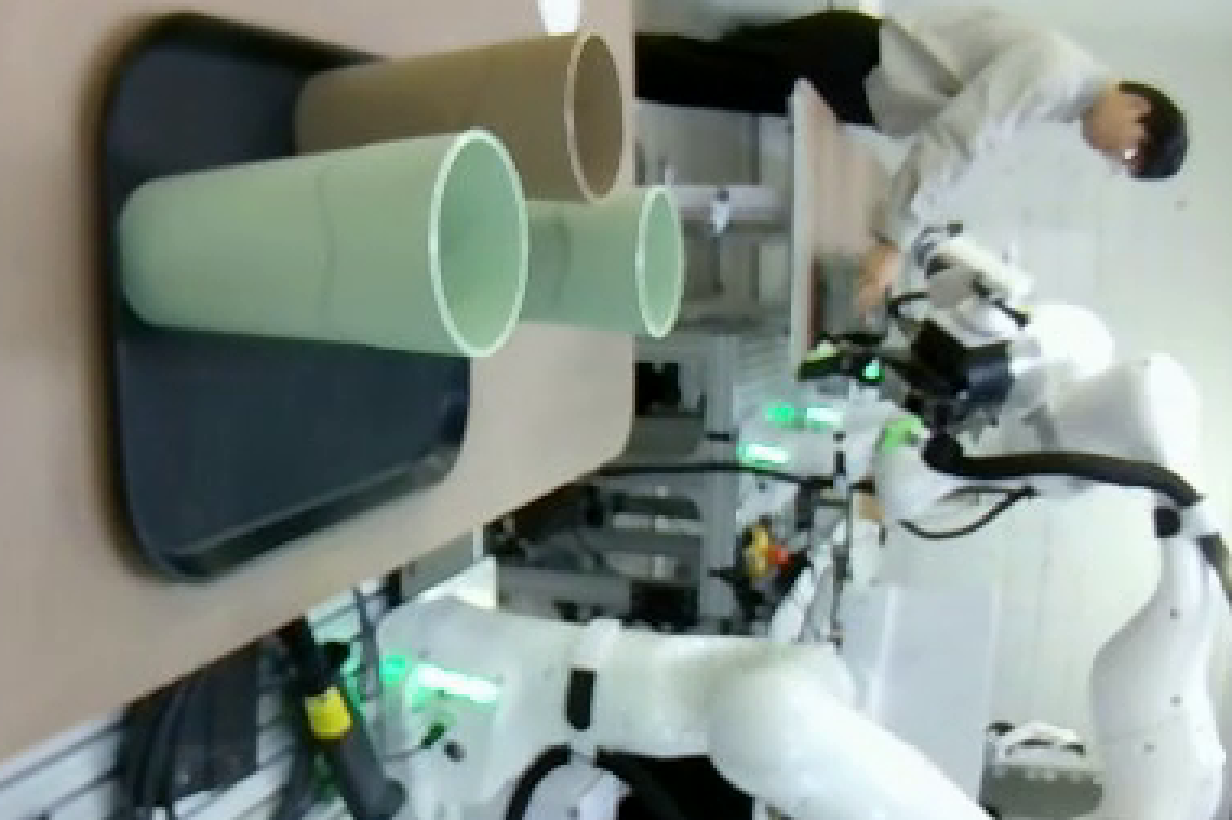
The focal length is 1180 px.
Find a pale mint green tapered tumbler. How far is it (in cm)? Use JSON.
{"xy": [387, 244], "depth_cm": 41.4}
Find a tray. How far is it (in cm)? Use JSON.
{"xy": [251, 445], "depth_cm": 59.2}
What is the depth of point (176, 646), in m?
0.548
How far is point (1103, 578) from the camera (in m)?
4.622
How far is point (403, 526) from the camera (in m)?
0.741
